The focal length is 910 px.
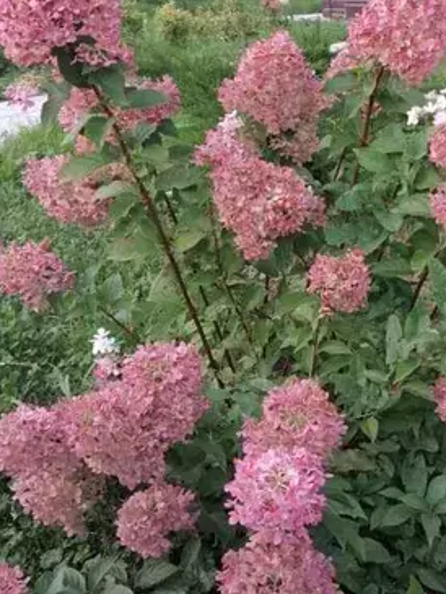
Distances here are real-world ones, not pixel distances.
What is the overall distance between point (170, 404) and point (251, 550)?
0.26 meters

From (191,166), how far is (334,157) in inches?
12.4

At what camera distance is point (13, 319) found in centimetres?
304

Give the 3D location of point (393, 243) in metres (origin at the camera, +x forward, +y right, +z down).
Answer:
(1.74, 0.33, -0.10)

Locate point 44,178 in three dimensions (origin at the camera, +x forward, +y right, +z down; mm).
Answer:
(1798, -349, -235)

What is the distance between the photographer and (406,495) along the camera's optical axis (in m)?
1.73

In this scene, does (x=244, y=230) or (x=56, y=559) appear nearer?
(x=244, y=230)

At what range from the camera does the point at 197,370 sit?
1533mm

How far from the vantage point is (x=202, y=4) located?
9.52 metres

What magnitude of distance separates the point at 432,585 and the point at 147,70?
10.5ft

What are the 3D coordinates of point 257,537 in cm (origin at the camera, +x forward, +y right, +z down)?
(132, 5, 34)

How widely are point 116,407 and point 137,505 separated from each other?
19 centimetres

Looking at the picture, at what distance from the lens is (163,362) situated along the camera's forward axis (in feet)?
4.91

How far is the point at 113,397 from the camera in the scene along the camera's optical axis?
146 cm

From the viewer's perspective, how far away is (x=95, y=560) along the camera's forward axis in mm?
1743

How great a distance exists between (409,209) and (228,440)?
583 mm

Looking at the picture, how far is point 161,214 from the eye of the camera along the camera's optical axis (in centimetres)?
190

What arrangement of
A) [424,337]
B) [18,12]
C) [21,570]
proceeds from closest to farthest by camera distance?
1. [18,12]
2. [424,337]
3. [21,570]

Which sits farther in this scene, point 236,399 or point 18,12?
point 236,399

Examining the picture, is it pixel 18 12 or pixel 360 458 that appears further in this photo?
pixel 360 458

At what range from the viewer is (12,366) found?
2822 mm

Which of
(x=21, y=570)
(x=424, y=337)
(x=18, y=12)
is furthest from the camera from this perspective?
(x=21, y=570)

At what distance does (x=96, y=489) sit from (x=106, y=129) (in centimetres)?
66
